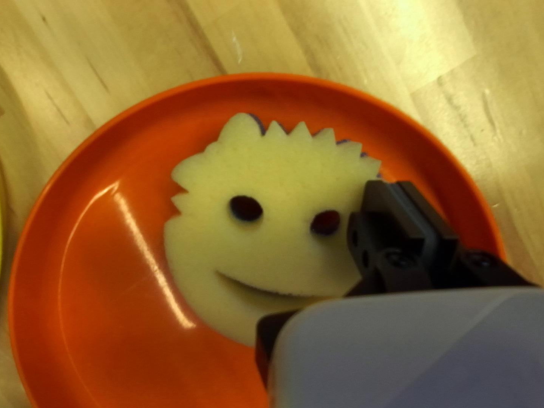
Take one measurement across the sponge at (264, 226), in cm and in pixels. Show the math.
Real span ≈ 9.9 cm
Edge pixels: (242, 343), (284, 130)
Apparent span = √((284 − 242)² + (343 − 130)²) = 217 px
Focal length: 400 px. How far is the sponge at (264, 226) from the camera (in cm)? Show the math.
Depth = focal length × real span / apparent span = 400 × 9.9 / 217 = 18.2 cm
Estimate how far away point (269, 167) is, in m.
0.170
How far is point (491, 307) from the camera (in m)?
0.076
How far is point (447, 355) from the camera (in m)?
0.068
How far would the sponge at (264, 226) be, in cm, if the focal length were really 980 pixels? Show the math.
Depth = focal length × real span / apparent span = 980 × 9.9 / 217 = 44.7 cm
